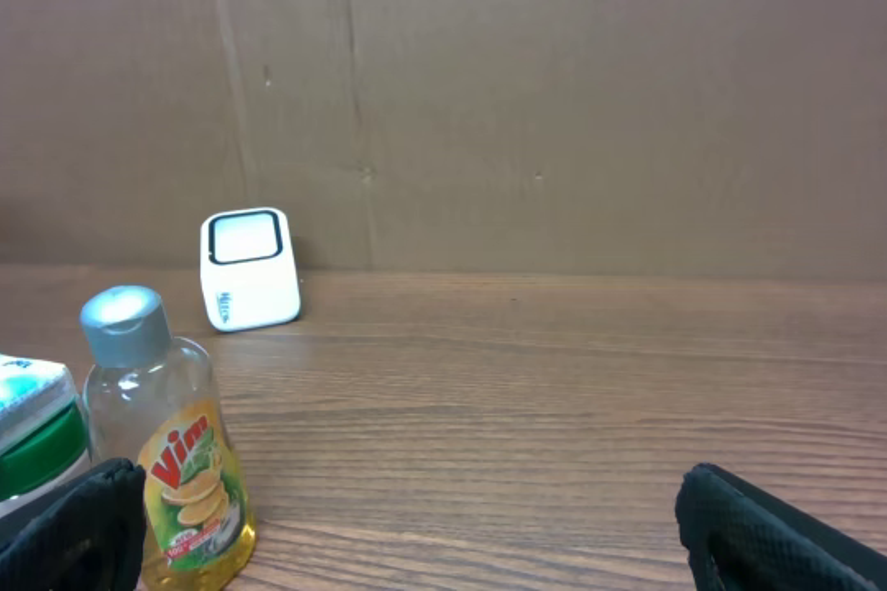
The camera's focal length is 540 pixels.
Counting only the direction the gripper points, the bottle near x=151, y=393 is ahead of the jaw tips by 11.9cm.
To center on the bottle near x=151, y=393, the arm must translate left.
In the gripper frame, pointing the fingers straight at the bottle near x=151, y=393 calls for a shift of 11.9cm left and 6.4cm down.
